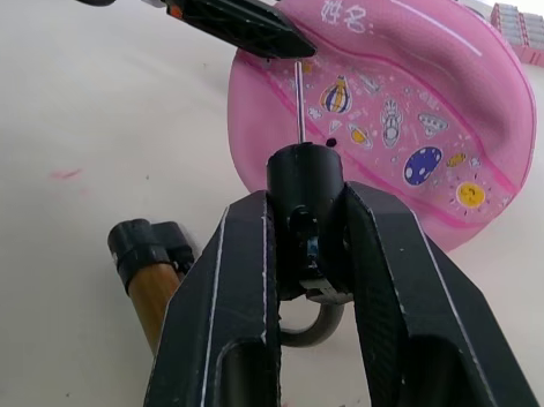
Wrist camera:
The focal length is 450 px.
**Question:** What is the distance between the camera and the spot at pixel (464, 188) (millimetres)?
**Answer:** 212 mm

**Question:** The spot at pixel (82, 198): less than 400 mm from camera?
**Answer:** yes

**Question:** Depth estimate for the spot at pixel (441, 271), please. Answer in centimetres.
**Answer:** 6.8 cm

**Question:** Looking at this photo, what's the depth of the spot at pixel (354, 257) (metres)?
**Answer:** 0.088 m

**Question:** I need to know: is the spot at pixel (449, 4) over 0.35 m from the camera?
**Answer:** no

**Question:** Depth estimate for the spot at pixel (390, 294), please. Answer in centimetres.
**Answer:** 6.6 cm

